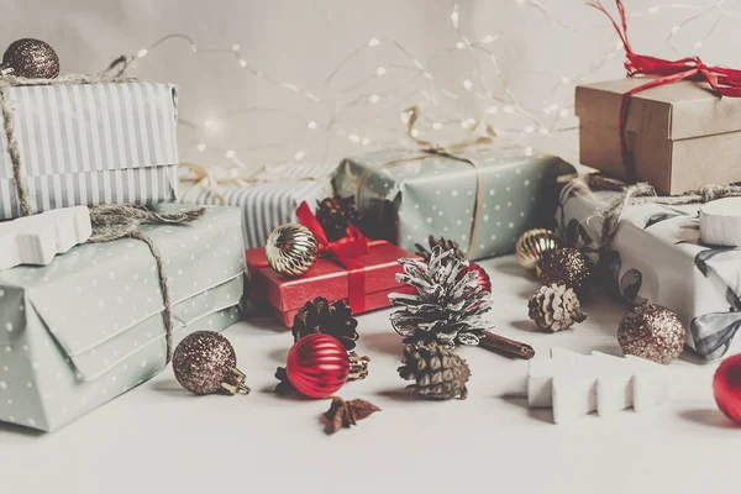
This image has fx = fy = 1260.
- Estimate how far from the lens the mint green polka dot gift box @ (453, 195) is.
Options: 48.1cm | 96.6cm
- 96.6cm
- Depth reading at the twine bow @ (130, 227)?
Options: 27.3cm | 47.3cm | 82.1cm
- 82.1cm
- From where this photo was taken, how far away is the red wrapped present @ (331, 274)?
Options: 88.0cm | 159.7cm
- 88.0cm
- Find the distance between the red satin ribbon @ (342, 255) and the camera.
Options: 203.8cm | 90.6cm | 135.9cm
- 90.6cm
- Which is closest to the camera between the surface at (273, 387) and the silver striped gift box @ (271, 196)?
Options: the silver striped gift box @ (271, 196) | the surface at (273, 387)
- the surface at (273, 387)
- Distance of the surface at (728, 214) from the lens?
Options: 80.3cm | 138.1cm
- 80.3cm
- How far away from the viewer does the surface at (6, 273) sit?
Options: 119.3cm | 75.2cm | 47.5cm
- 75.2cm
